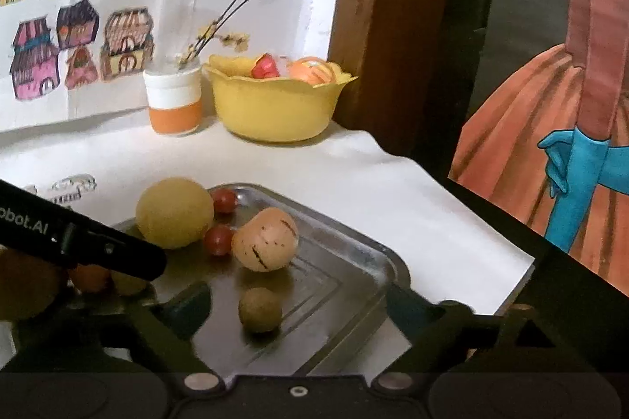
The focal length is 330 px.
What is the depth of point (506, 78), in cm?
48.3
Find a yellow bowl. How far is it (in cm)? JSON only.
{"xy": [272, 108], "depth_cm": 38.8}
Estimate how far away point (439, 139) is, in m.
0.644
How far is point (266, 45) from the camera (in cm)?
52.1
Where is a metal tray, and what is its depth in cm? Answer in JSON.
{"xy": [340, 274], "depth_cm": 23.9}
